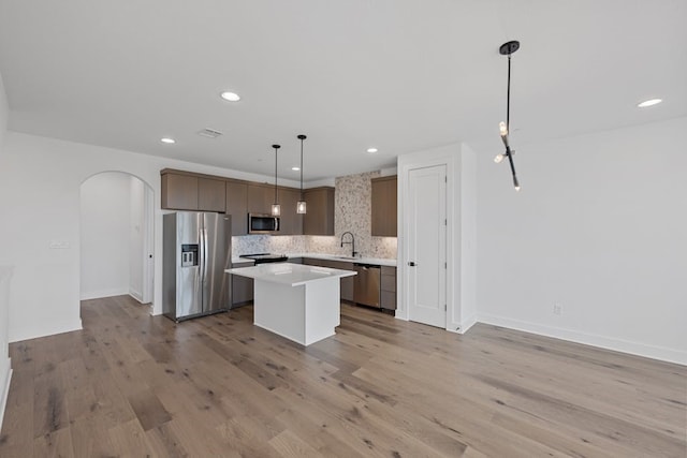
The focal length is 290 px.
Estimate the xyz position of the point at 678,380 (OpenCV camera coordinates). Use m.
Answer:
(3.23, 1.46, 2.76)

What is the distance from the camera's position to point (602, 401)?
7.92ft

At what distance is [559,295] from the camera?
12.4 ft

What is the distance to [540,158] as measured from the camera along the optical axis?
392 cm

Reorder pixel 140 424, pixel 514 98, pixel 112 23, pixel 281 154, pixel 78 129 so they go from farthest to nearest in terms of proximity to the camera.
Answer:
1. pixel 281 154
2. pixel 78 129
3. pixel 514 98
4. pixel 140 424
5. pixel 112 23

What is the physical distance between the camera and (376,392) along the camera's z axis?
8.32 feet

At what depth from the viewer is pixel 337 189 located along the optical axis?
21.2 feet

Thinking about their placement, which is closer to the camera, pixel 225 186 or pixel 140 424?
pixel 140 424

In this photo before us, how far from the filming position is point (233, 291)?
16.9ft

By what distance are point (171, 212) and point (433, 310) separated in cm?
446

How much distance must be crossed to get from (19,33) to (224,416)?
2894 millimetres

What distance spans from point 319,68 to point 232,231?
13.1 ft

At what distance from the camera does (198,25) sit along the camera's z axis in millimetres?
1691

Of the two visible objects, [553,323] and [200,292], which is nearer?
[553,323]

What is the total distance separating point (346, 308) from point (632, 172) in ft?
14.4

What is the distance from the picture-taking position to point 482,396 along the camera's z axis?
249 cm

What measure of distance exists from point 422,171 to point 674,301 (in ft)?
10.5

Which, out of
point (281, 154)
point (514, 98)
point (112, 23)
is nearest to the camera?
point (112, 23)

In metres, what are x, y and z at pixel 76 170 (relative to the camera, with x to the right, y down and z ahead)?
(-3.74, -0.83, 4.02)

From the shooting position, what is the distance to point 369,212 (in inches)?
229

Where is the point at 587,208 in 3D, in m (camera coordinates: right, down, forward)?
(3.07, -0.26, 3.61)

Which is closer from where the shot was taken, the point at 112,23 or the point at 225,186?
the point at 112,23

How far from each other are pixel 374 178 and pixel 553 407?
156 inches
